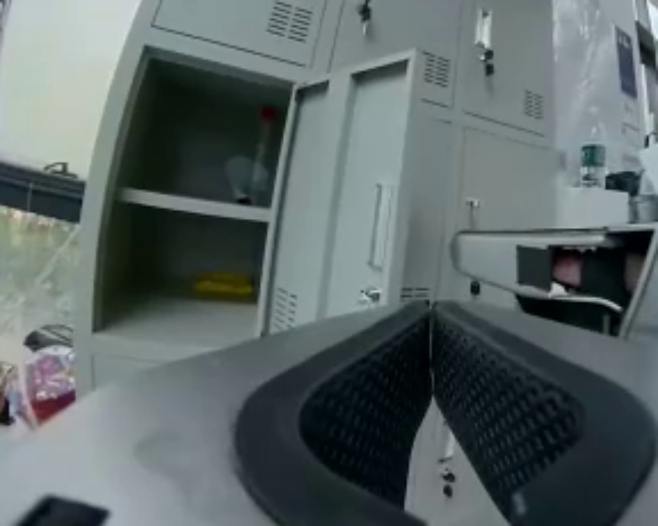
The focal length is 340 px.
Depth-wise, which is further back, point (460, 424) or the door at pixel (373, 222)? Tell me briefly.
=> The door at pixel (373, 222) is farther.
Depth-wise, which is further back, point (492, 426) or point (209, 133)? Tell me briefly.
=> Point (209, 133) is farther.
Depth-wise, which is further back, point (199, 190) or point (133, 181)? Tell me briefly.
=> Point (199, 190) is farther.
